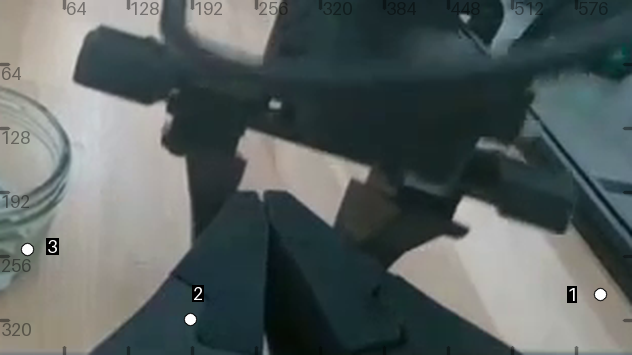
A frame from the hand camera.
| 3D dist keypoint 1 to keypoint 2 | 0.367 m |
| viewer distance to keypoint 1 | 0.392 m |
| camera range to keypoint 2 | 0.066 m |
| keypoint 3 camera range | 0.228 m |
